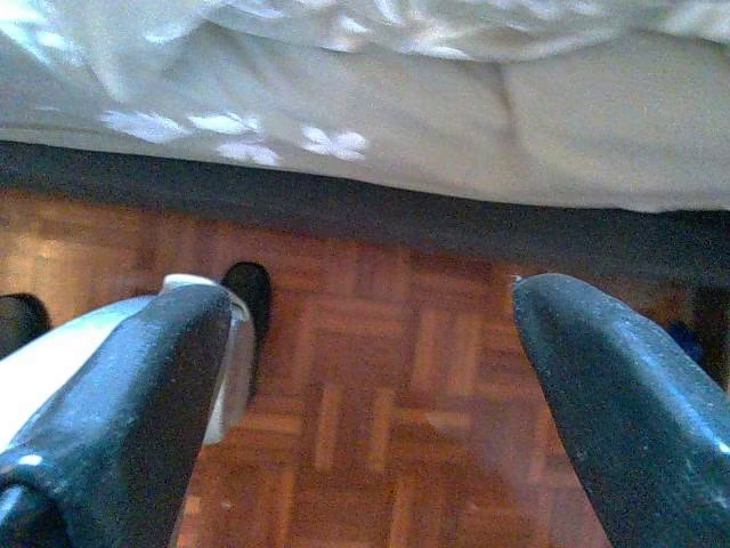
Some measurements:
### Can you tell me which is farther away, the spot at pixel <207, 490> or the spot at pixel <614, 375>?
Of the pair the spot at pixel <207, 490> and the spot at pixel <614, 375>, the one farther out is the spot at pixel <207, 490>.

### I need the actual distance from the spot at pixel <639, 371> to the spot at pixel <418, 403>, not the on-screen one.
The direct distance between the spot at pixel <639, 371> and the spot at pixel <418, 403> works out to 68.0 cm.

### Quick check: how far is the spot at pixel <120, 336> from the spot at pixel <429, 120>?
Measured in 3D, the distance from the spot at pixel <120, 336> to the spot at pixel <429, 120> is 22.4 cm.

